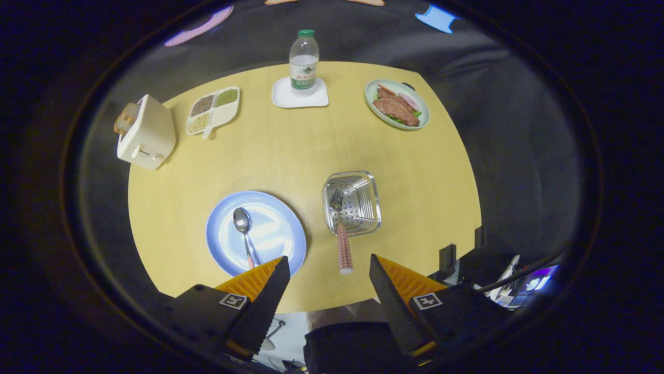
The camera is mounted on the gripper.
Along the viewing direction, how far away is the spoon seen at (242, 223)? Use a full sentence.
From the lens, the spoon seen at (242, 223) is about 292 mm away.
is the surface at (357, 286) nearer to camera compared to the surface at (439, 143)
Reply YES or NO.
YES.
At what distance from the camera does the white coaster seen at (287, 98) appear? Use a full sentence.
The distance between the lens and the white coaster seen at (287, 98) is 357 mm.
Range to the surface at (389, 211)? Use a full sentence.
The distance from the camera to the surface at (389, 211) is 362 mm.
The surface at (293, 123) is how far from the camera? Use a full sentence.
The image puts the surface at (293, 123) at a depth of 356 mm.
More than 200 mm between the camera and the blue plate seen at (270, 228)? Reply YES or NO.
YES.
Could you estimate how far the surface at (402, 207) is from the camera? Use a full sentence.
The image puts the surface at (402, 207) at a depth of 368 mm.
